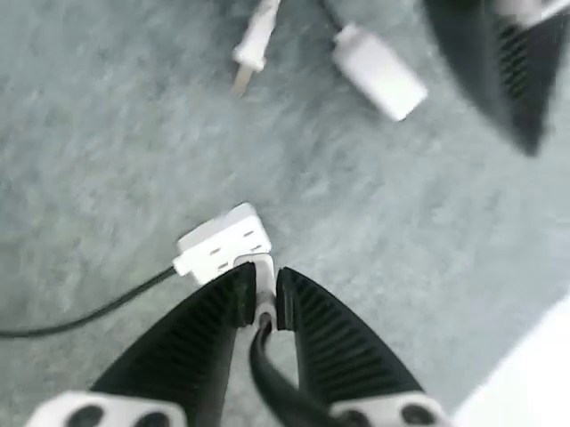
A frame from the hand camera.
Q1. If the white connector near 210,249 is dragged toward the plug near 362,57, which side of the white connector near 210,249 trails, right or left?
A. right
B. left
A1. B

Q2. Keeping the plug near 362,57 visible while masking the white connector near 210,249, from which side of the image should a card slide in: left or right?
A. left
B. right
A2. A

